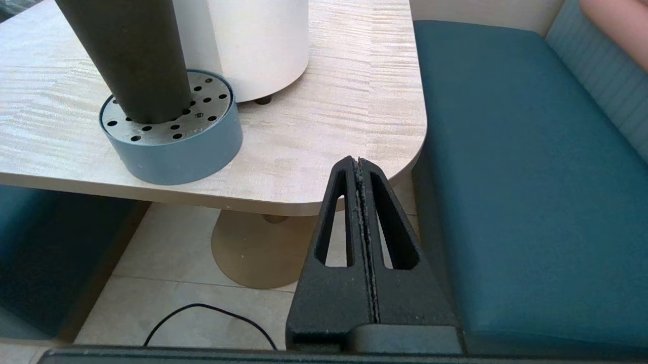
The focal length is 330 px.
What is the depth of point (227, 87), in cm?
32.4
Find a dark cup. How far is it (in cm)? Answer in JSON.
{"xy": [126, 55], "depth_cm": 23.6}
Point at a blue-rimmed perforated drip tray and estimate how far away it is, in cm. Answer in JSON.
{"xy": [203, 146], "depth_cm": 28.7}
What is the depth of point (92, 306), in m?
0.930
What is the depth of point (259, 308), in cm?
94.9
